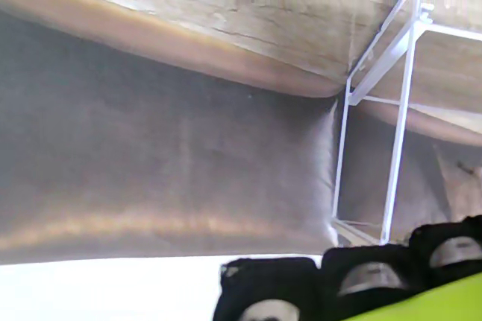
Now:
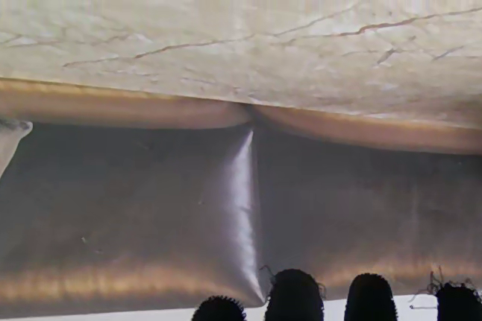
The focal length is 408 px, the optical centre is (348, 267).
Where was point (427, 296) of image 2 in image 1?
[201, 259]
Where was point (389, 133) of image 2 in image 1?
[147, 35]
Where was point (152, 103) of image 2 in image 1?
out of view
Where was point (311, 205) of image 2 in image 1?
[10, 119]
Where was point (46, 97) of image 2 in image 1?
out of view
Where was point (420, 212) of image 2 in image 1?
[195, 152]
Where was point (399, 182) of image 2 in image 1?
[164, 108]
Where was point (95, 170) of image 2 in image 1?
out of view
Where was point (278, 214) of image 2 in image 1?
out of view
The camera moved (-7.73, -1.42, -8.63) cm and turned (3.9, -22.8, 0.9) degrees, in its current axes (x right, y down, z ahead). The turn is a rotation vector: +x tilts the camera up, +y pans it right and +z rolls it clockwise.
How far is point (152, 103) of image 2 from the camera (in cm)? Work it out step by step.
In image 1: out of view, so can't triangulate
Estimated depth ≈ 41.6 cm
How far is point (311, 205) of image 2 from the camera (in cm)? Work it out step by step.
In image 1: (10, 119)
Lens distortion: too large to triangulate
Estimated depth ≈ 48.0 cm
